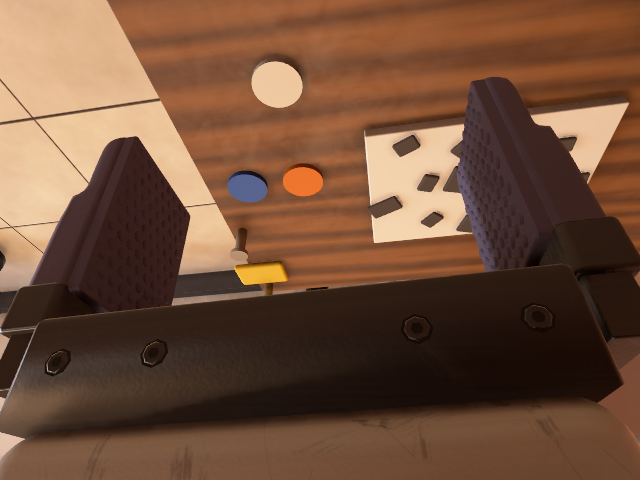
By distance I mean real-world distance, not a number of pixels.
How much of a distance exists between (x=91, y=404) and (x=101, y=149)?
1795mm

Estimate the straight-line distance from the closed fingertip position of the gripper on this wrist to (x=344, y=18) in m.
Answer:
0.33

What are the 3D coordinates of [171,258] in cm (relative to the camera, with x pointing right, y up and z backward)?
(-4.7, -0.6, -13.0)

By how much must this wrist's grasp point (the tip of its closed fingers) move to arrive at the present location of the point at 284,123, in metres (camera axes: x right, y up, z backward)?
(-0.040, 0.117, -0.368)

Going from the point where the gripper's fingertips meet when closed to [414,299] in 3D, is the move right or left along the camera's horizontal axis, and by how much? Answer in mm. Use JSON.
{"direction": "right", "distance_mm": 19}

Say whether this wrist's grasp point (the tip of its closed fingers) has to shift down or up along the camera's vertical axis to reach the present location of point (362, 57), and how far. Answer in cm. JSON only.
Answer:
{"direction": "up", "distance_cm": 16.8}

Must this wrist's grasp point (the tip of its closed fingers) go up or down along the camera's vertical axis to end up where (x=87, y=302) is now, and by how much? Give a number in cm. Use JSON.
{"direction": "down", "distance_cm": 4.0}

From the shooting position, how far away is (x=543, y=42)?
419mm

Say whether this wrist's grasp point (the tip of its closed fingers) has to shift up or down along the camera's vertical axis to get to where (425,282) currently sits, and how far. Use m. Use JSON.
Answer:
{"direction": "down", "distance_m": 0.033}

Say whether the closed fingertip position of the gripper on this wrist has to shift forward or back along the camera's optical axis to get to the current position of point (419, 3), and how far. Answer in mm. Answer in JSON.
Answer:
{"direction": "forward", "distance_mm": 260}

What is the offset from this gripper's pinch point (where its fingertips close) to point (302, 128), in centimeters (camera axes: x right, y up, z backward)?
(-1.8, 11.2, -37.4)

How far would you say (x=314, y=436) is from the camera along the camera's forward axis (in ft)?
0.18

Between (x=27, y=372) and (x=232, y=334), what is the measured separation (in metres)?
0.04

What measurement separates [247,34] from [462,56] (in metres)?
0.23

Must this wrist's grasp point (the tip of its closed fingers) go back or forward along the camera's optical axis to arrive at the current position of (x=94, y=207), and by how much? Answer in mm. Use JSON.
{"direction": "back", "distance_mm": 26}

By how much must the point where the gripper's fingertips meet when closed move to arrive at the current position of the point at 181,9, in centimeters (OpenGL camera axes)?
(-13.0, 19.6, -26.3)

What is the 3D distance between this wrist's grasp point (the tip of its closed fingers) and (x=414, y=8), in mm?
343

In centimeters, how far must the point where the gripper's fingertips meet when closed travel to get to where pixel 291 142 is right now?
40.5

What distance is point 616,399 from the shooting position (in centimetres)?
150.9

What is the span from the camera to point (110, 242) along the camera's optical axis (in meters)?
0.10
